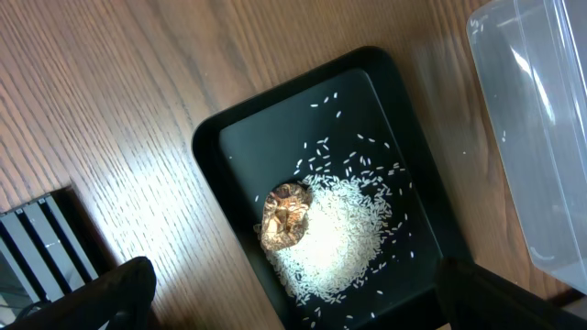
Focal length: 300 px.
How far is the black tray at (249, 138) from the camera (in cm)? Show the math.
True size ≈ 19.4 cm
Edge pixels: (248, 257), (436, 170)
Size in pixels = √((436 − 248)² + (257 − 170)²) = 207 px
Depth = focal length × true size / size in pixels = 300 × 19.4 / 207 = 28.1 cm
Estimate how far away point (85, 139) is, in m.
0.27
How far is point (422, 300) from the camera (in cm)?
31.8
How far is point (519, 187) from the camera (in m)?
0.31
